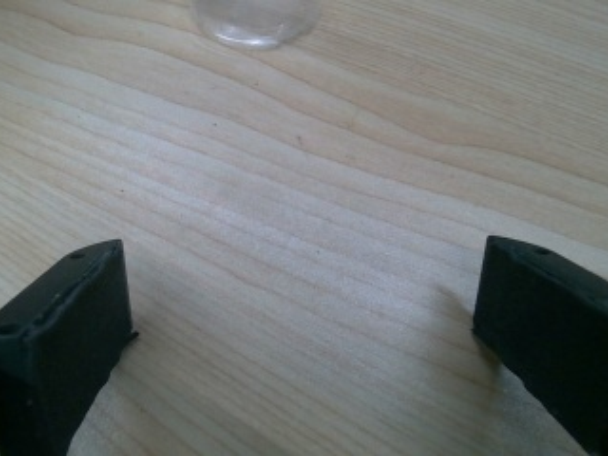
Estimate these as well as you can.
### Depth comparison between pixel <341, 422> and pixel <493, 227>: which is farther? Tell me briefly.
My answer is pixel <493, 227>.

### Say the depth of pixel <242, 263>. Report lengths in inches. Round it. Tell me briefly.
I'd estimate 4 inches.

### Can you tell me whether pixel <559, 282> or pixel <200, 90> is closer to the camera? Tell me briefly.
Going with pixel <559, 282>.

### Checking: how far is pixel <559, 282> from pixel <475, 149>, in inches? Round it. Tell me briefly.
My estimate is 3 inches.

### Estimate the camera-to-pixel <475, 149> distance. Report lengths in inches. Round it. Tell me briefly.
Pixel <475, 149> sits about 5 inches away.

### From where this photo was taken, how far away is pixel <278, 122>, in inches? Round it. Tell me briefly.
Maybe 5 inches.

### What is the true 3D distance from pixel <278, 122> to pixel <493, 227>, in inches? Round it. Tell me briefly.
Best guess: 3 inches.

